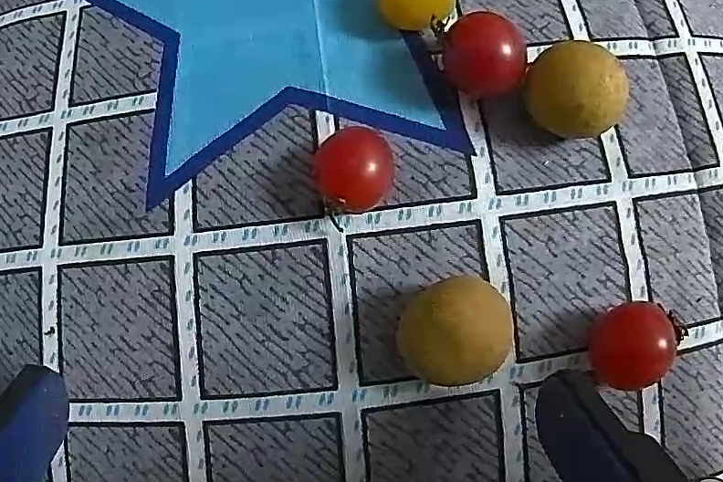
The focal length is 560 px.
Which should a helper touch first if told to work through the objects from left to right in this photo, the brown round fruit @ column 457, row 336 or the red tomato @ column 635, row 340? -> The brown round fruit
Is this statement false or true: the brown round fruit @ column 457, row 336 is not to the right of the red tomato @ column 635, row 340? -> True
